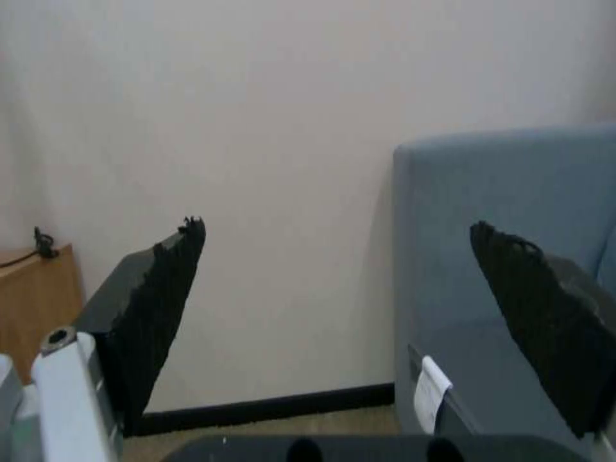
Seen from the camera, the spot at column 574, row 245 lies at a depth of 66.4cm.
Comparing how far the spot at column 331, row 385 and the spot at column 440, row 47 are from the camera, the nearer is the spot at column 440, row 47.
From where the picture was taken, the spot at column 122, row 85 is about 75.1cm away.
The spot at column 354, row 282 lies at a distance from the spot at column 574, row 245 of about 49.3cm.
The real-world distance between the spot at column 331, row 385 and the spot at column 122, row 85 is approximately 80.8cm.
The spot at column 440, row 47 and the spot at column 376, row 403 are 75.1cm apart.
